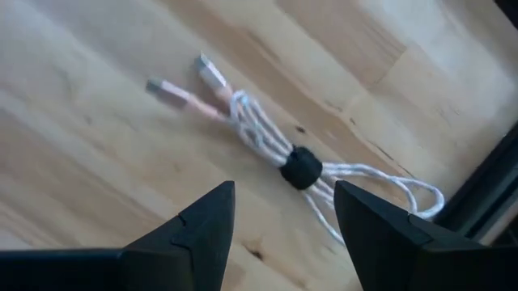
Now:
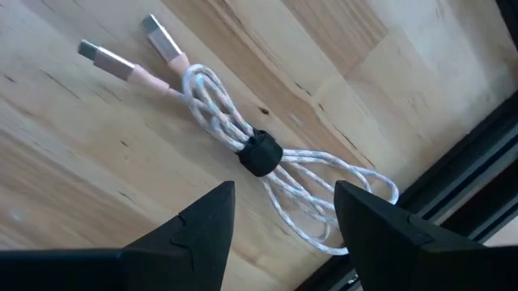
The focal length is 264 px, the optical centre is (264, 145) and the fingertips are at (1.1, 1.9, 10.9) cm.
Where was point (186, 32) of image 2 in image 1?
[229, 66]
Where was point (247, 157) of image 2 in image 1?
[289, 171]
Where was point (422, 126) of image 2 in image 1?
[456, 133]
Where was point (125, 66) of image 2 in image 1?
[181, 99]
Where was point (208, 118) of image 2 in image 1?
[252, 137]
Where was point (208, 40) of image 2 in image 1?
[247, 71]
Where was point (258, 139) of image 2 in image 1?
[298, 153]
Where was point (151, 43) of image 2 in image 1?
[201, 78]
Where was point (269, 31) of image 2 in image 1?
[298, 58]
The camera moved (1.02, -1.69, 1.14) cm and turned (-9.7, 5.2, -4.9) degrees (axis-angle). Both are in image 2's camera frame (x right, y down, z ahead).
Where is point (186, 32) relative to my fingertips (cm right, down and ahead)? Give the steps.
In image 1: (229, 66)
Lens distortion: small
With the camera's turn undone = (229, 66) rotated by (9.7, -5.2, 4.9) degrees = (210, 8)
Parallax in x = 210 - 186 = 24 px
Pixels from centre = 210 - 264 = -54 px
Depth = (focal length * move right - pixels from centre * move ahead) / parallax = (264 * 1.02 - (-54) * 1.14) / 24 = (269.28 - (-61.56)) / 24 = 330.84 / 24 = 13.8 cm
Right of the camera = (x - centre x) * depth / focal length = (186 - 264) * 13.8 / 264 = -4.1 cm
Down from the camera = (y - centre y) * depth / focal length = (32 - 145) * 13.8 / 264 = -5.9 cm
From the fingertips = (right, down, depth) - fingertips = (-4.1, -5.9, 13.8) - (1.1, 1.9, 10.9) = (-5.2, -7.8, 2.9) cm
Between the fingers? no
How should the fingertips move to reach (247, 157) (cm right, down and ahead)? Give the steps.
In image 1: (289, 171)
Lens distortion: small
With the camera's turn undone = (289, 171) rotated by (9.7, -5.2, 4.9) degrees = (265, 127)
Parallax in y = 127 - 157 = -30 px
Pixels from centre = 127 - 145 = -18 px
Depth = (focal length * move down - pixels from centre * move ahead) / parallax = (264 * (-1.69) - (-18) * 1.14) / (-30) = (-446.16 - (-20.52)) / (-30) = -425.64 / (-30) = 14.2 cm
Right of the camera = (x - centre x) * depth / focal length = (247 - 264) * 14.2 / 264 = -0.9 cm
Down from the camera = (y - centre y) * depth / focal length = (157 - 145) * 14.2 / 264 = 0.6 cm
From the fingertips = (right, down, depth) - fingertips = (-0.9, 0.6, 14.2) - (1.1, 1.9, 10.9) = (-2.0, -1.3, 3.3) cm
Between the fingers? no
